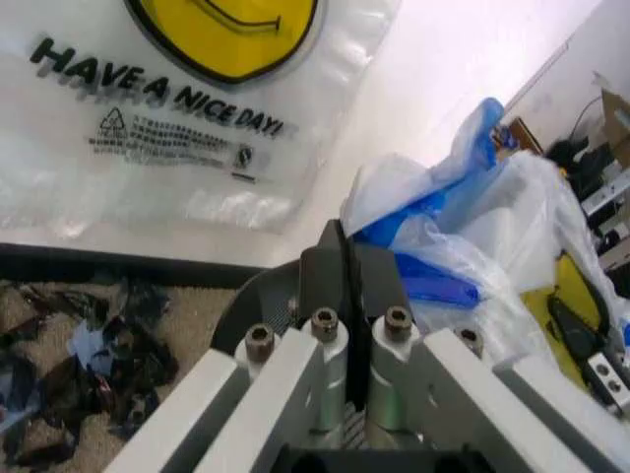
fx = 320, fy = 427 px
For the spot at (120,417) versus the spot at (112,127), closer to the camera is the spot at (112,127).
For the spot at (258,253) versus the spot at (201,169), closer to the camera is the spot at (201,169).
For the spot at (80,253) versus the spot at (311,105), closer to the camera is the spot at (311,105).
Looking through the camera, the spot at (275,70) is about 296 mm away.
